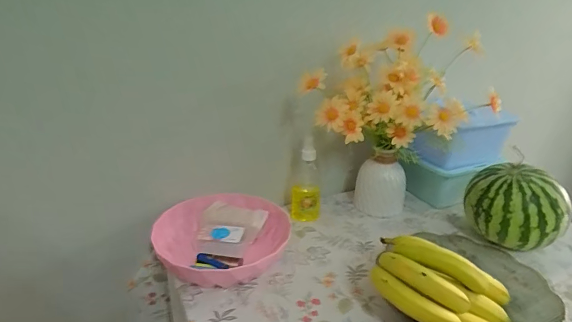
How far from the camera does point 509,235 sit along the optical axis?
653 mm

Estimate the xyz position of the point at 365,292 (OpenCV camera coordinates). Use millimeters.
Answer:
(126, 209, 581)

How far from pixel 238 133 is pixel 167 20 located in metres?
0.351

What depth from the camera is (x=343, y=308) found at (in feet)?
1.818

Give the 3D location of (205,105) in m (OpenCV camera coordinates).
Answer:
(-0.120, -0.083, 0.542)

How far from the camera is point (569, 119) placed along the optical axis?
1379 millimetres

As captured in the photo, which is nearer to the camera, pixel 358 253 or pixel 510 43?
pixel 358 253

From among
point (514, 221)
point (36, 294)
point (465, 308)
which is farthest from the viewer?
point (36, 294)

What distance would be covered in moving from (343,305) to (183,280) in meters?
0.253

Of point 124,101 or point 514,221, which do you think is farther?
point 514,221

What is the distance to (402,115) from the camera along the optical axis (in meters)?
0.666

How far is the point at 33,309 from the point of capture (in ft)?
2.356

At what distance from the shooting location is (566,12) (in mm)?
1170

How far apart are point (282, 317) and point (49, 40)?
0.480 metres

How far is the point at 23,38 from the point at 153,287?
0.513 metres

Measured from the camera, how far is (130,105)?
544mm

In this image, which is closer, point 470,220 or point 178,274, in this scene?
point 178,274

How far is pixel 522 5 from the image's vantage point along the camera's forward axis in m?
1.104

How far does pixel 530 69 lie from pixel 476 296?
3.587ft

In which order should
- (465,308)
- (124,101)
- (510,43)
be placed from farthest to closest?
(510,43)
(124,101)
(465,308)

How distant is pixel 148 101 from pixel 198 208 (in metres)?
0.268

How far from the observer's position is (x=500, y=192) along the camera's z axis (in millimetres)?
659

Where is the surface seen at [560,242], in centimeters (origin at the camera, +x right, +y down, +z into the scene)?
(53.4, 15.8, 71.0)
